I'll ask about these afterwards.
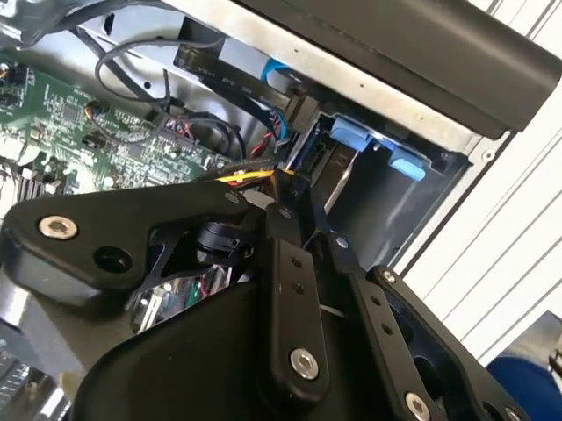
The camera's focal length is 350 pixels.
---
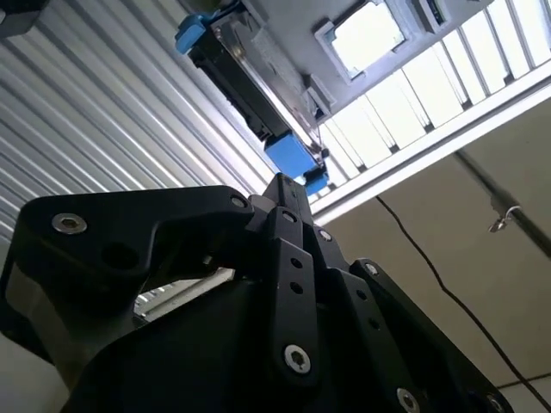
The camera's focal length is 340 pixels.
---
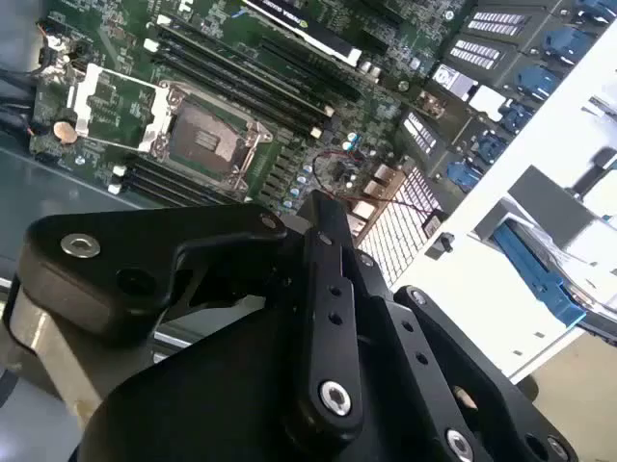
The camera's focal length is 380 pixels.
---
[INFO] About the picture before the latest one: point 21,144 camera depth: 15.0 inches
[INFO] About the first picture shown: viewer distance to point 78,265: 2.5 inches
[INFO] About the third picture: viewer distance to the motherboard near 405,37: 11.6 inches
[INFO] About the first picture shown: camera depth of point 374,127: 6.1 inches
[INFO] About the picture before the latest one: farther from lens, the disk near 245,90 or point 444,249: point 444,249
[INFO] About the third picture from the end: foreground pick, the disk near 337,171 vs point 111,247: point 111,247
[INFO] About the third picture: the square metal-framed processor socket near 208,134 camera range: 13.2 inches
